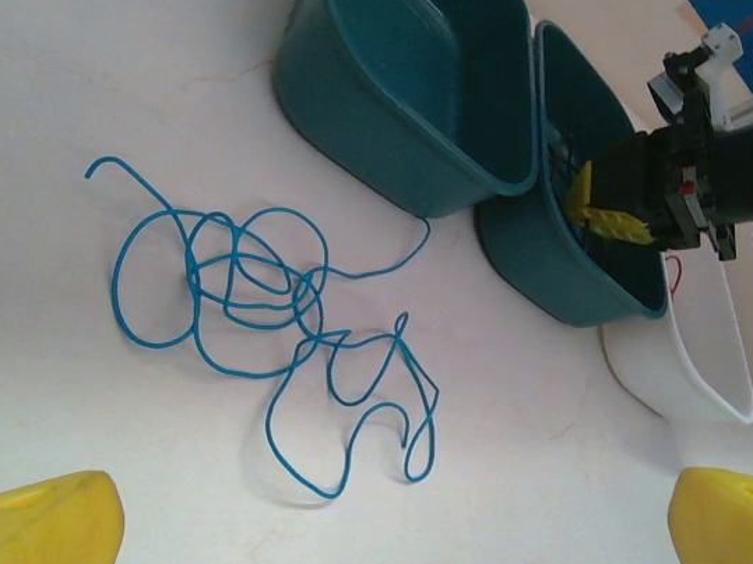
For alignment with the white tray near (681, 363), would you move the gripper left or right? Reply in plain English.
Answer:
The white tray near (681, 363) is positioned to the gripper's right.
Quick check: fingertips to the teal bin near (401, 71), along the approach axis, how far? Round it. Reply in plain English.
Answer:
In the pointing direction, the distance still to close between the jaws and the teal bin near (401, 71) is 34 centimetres.
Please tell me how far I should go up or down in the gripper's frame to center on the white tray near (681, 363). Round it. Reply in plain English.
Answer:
For the arm to point straight at the white tray near (681, 363), its up/down shift in the end effector's frame is 15 centimetres down.
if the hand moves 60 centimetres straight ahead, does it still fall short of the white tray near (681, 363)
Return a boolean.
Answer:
False
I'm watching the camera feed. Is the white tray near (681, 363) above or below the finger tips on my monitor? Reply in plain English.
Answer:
In the picture, the white tray near (681, 363) is above the finger tips.
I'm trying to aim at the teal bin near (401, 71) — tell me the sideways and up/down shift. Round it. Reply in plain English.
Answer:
Aiming the tool tip at the teal bin near (401, 71) without moving forward requires 1 centimetre right and 5 centimetres up.
